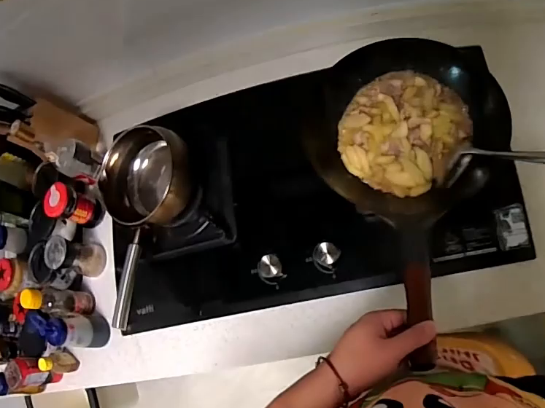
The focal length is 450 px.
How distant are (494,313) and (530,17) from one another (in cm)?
58.0

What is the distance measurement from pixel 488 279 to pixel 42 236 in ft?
2.90

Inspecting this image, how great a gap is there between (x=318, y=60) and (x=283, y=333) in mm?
515

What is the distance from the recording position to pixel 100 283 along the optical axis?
36.03 inches

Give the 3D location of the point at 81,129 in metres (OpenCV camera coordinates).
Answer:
(-0.445, -0.183, 0.962)

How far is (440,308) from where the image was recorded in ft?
2.22

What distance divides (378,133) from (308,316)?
31.9 centimetres

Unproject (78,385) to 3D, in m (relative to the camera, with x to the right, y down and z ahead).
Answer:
(-0.450, 0.358, 0.872)

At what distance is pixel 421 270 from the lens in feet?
1.66

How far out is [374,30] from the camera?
0.81 meters

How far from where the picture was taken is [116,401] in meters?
1.02

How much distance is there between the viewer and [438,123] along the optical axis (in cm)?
67.4

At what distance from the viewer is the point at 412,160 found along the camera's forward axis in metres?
0.66

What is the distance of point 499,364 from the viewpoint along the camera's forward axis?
1.685 feet

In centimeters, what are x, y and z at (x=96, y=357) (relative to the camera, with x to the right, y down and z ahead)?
(-38.8, 29.2, 86.6)

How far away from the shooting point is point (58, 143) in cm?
86.1
